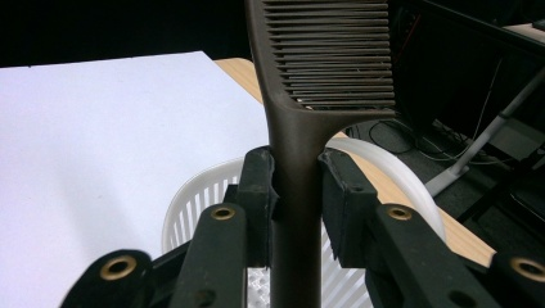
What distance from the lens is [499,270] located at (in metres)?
0.058

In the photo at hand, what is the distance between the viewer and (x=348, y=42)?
9.7 cm

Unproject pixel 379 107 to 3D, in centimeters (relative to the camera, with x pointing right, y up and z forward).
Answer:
(3.8, 1.6, 9.8)

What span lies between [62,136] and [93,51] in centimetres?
43.3

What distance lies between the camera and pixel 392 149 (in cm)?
162.4

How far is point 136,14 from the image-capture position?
639 millimetres

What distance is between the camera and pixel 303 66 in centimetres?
9.8

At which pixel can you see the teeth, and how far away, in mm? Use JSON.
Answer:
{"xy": [330, 51], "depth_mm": 98}

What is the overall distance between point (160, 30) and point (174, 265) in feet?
2.500

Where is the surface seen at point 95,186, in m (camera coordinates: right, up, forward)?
(-0.157, -0.030, 0.247)

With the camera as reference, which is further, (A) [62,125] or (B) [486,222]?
(B) [486,222]

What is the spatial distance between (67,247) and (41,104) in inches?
7.79

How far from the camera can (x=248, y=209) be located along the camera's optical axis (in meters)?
0.076

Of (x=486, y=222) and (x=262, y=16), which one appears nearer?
(x=262, y=16)

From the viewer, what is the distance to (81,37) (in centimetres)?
58.4

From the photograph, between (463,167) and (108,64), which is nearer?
(108,64)

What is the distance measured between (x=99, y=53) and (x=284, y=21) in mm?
683

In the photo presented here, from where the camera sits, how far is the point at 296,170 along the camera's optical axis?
0.311 ft
